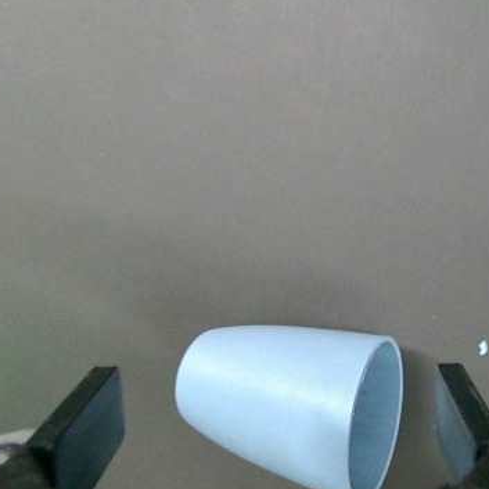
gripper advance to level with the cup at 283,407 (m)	0.077
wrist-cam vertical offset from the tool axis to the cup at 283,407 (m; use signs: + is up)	-0.041
